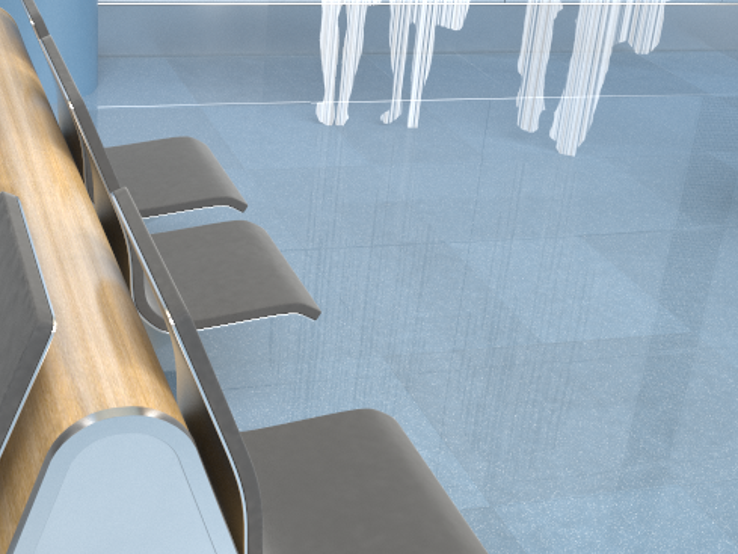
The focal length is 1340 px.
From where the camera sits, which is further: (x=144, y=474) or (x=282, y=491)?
(x=282, y=491)

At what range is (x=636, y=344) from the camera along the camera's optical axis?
3.92 meters

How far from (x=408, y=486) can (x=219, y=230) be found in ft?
3.92

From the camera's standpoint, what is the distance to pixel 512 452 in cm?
331

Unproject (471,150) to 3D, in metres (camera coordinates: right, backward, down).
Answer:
(0.40, -5.39, -0.50)

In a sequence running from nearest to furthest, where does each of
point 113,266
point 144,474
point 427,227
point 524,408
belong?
1. point 144,474
2. point 113,266
3. point 524,408
4. point 427,227

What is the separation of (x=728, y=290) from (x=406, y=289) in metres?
1.05

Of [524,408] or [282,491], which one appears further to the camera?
[524,408]

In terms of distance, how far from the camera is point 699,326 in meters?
4.08

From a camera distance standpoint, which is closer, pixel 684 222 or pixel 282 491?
pixel 282 491

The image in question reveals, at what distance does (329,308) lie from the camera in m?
3.94

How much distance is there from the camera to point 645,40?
517 cm

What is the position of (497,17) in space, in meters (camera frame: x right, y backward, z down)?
(0.63, -6.73, -1.28)

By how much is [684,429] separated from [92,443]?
2.10 m

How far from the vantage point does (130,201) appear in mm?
2177

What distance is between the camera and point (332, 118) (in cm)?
550

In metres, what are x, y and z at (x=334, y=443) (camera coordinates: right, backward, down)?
(-0.07, -2.50, 0.31)

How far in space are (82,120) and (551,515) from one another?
1373mm

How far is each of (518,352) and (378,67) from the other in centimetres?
286

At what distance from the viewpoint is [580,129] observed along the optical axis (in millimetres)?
5383

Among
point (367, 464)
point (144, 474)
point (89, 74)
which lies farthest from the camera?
point (89, 74)

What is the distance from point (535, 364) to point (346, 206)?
121 cm

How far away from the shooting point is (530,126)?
5.45 meters
